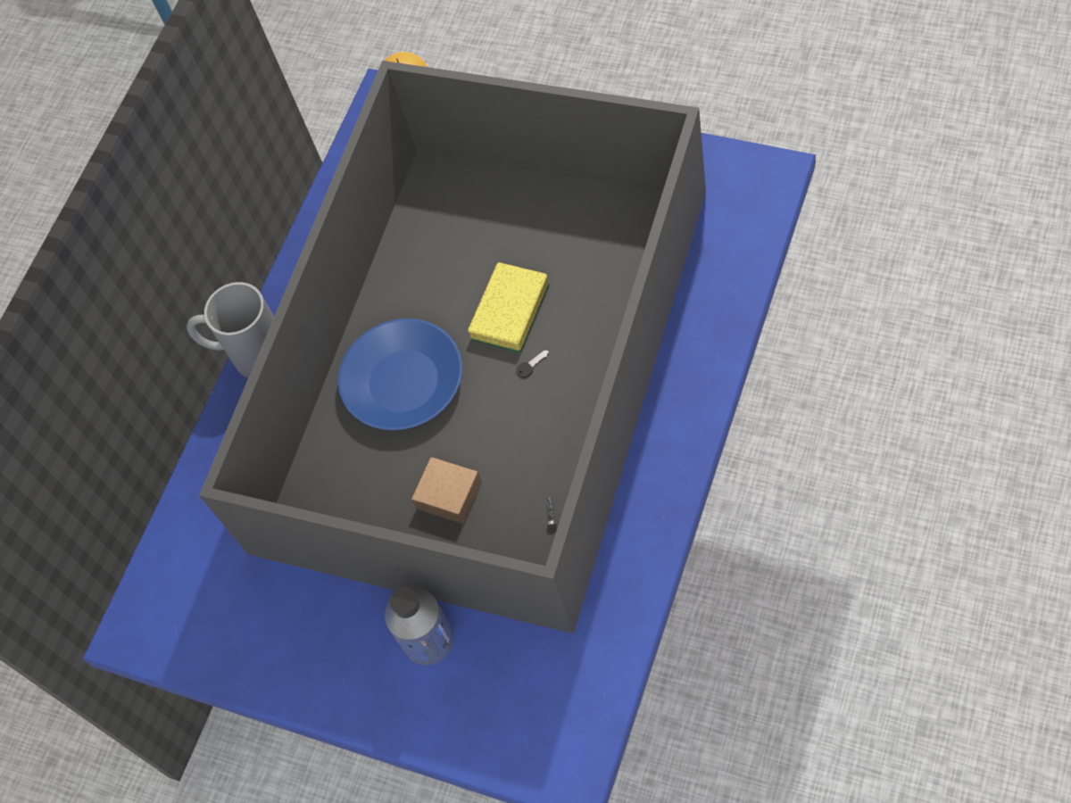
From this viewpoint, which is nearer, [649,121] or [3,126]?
[649,121]

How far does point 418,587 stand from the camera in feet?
5.674

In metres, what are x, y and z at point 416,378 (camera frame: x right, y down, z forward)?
(-0.144, -0.028, 1.883)

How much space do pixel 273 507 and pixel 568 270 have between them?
1.659 feet

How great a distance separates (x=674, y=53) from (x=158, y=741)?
1.592 m

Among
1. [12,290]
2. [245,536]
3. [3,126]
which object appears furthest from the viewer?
[3,126]

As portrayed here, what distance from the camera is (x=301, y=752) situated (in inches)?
96.95

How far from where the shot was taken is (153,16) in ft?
10.643

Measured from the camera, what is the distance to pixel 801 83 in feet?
9.590

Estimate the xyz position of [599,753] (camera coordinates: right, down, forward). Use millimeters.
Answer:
(68, 373, 1646)

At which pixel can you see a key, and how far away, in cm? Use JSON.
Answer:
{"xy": [530, 365], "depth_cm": 186.9}

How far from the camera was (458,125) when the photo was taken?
1.966 m

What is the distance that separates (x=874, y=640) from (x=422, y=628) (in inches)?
39.99

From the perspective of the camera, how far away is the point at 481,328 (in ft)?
6.156

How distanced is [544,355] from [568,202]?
225mm

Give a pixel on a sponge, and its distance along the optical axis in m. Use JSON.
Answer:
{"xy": [509, 307], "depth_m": 1.885}

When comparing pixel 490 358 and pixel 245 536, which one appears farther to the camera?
pixel 490 358

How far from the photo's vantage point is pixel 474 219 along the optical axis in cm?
198.4

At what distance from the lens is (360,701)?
5.615 feet
